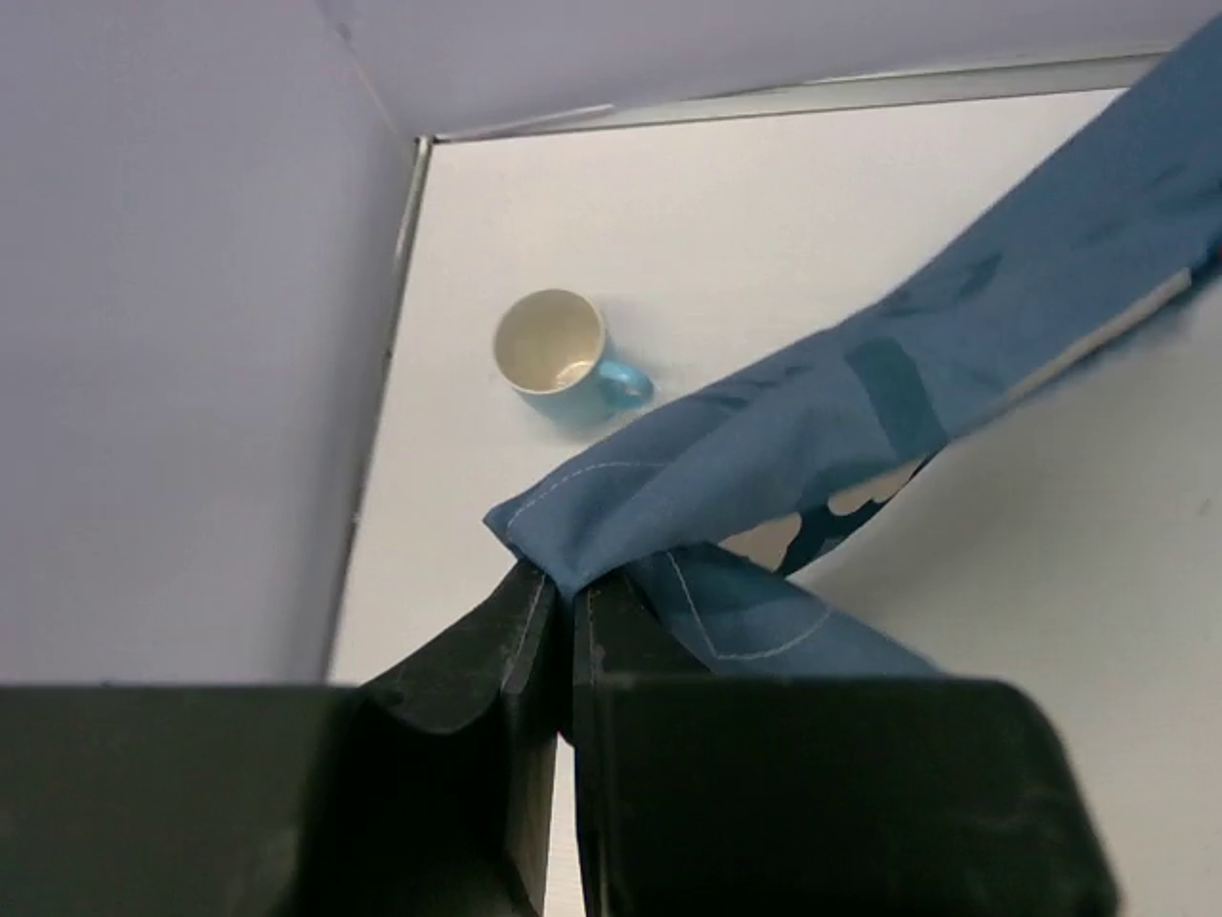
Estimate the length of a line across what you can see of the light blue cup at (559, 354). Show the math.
True size ≈ 11.1 cm
Opposite edges: (518, 300), (607, 418)
Size in the image = √((607 − 518)² + (418 − 300)²) = 148 px
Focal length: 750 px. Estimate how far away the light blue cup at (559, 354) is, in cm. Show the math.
Depth = focal length × true size ÷ size in the image = 750 × 11.1 ÷ 148 = 56.2 cm
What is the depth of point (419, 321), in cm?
67.8
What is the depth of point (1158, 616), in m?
0.47
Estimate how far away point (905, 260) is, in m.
0.58
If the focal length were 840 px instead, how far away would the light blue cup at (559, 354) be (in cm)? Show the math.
Depth = focal length × true size ÷ size in the image = 840 × 11.1 ÷ 148 = 63.0 cm
